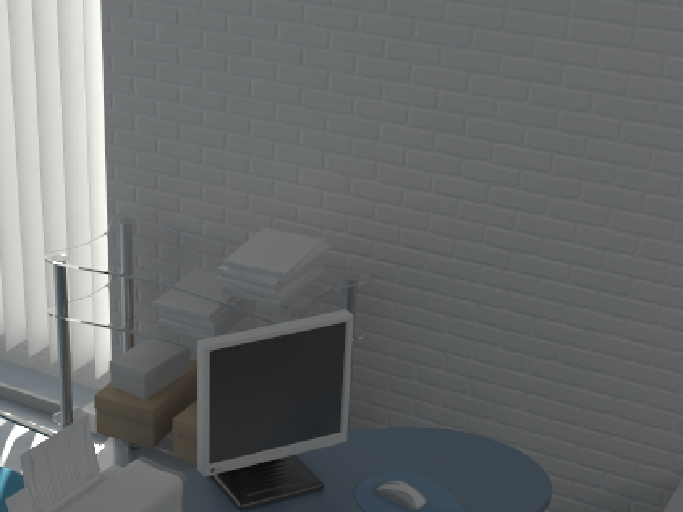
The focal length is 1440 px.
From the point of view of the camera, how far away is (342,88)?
4090 mm

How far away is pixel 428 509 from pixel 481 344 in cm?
100

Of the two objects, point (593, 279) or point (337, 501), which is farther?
point (593, 279)

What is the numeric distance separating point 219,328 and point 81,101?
3.41 ft

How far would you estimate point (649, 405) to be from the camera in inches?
157

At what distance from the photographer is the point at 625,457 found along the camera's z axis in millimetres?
4091

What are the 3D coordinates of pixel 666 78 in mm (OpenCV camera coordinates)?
(791, -434, 3676)

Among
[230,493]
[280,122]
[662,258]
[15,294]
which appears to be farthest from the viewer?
[15,294]

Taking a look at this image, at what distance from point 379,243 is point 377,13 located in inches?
26.3

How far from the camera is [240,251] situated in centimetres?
405

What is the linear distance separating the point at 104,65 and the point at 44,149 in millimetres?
454

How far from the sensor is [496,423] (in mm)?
4242

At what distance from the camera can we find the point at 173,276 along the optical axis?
163 inches

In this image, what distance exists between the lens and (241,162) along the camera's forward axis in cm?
433

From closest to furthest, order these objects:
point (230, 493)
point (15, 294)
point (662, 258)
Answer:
point (230, 493) → point (662, 258) → point (15, 294)

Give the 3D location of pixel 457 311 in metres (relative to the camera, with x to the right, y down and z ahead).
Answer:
(0.33, 0.16, 4.17)

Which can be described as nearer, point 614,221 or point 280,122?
point 614,221

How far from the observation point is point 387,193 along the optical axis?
4.14m

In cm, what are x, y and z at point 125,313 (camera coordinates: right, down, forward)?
(-65, 17, 429)

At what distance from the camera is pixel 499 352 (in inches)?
164

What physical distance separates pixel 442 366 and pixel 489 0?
3.55 feet

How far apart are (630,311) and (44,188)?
1990 millimetres

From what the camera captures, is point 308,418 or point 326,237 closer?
point 308,418
